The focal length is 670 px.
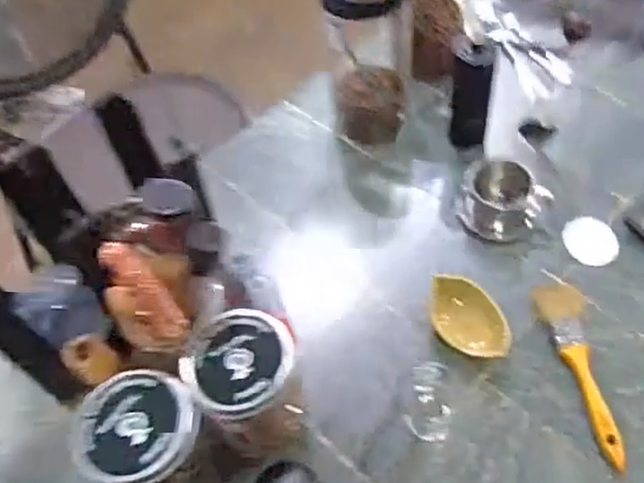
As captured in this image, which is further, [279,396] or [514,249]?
[514,249]

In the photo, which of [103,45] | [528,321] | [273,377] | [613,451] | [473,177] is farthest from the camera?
[103,45]

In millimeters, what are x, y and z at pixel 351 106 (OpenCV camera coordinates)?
(41, -178, 859)

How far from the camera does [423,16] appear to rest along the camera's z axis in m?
0.918

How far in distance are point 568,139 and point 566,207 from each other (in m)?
0.111

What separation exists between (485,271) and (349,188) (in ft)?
0.673

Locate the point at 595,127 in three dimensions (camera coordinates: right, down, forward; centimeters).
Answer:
(37.4, -15.6, 86.9)

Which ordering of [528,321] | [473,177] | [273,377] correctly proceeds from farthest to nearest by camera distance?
1. [473,177]
2. [528,321]
3. [273,377]

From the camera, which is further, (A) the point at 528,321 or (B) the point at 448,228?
(B) the point at 448,228

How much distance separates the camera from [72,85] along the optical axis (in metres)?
1.313

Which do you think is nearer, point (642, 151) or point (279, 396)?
point (279, 396)

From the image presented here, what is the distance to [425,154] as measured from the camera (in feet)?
2.783

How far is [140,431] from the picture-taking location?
0.560 meters

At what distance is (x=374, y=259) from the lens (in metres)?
0.790

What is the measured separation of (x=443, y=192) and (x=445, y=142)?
0.251ft

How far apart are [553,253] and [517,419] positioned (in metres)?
0.205

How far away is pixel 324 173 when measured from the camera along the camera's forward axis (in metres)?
0.861

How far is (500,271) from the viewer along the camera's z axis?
74.5 cm

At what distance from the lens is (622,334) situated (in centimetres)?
69.8

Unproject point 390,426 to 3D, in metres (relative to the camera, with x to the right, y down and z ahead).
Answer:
(0.069, 0.176, 0.663)

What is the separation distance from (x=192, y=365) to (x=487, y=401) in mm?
286

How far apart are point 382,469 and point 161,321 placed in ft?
0.806

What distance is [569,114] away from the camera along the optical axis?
0.888 m
